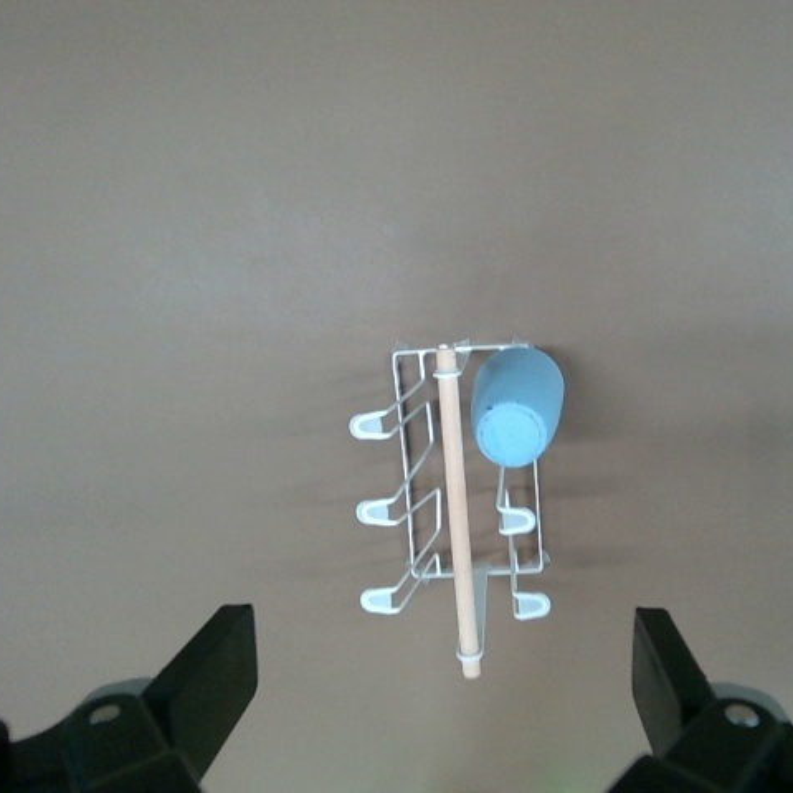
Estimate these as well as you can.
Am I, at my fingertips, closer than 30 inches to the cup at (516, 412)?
Yep
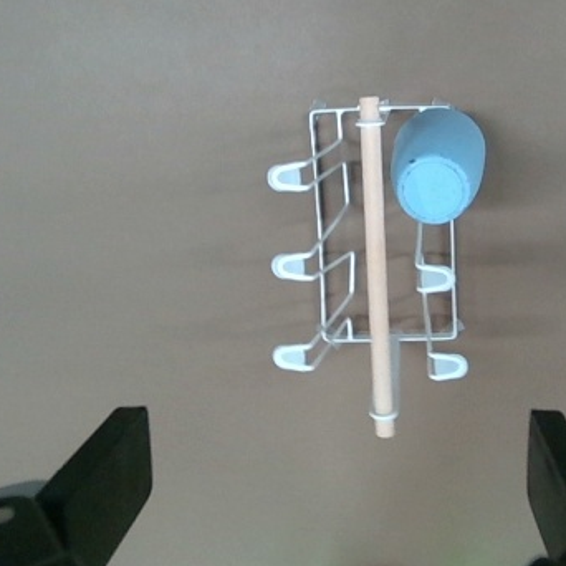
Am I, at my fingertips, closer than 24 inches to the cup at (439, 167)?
Yep
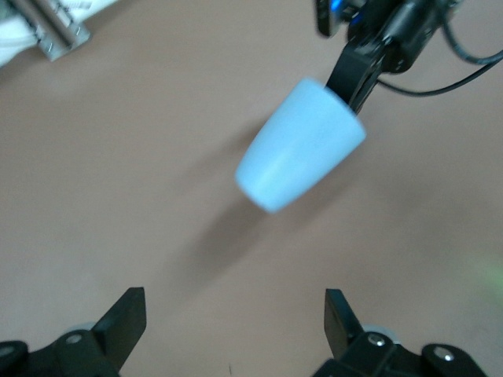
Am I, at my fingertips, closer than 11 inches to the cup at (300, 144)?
Yep
